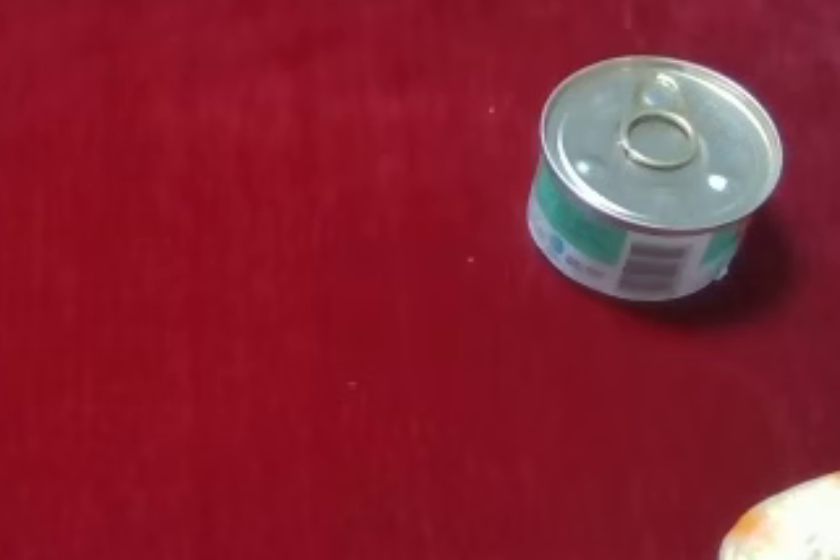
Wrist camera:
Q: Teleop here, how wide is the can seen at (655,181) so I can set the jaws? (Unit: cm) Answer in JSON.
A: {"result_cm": 5.9}
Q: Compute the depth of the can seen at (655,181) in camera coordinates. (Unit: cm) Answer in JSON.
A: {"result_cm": 43.2}
